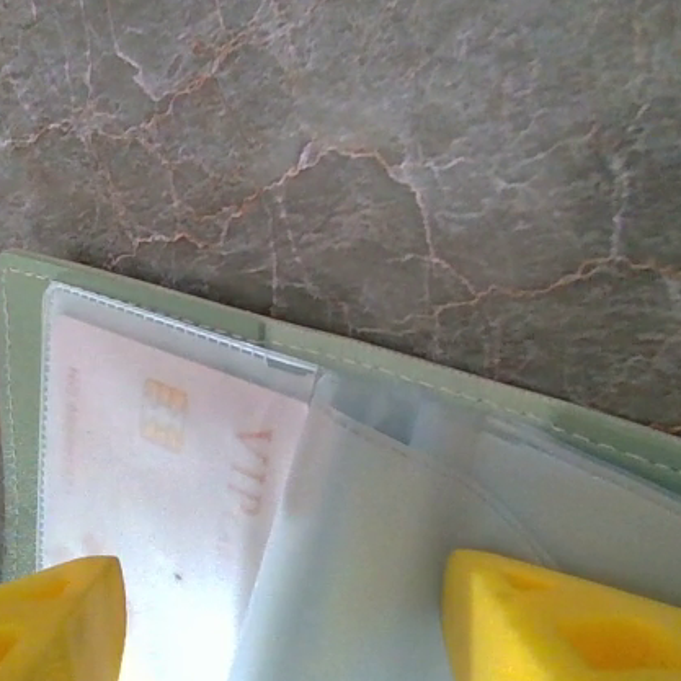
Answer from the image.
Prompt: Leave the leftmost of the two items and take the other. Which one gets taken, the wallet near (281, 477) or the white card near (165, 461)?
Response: The wallet.

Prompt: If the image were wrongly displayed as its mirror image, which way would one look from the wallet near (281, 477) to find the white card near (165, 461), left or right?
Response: Right.

